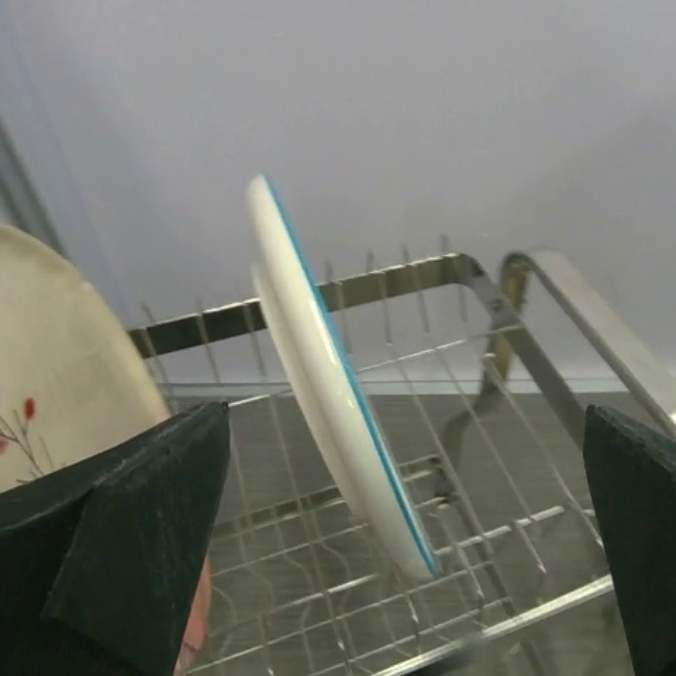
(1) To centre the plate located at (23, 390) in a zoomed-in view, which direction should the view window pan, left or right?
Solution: left
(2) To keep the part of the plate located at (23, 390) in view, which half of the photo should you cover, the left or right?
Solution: right
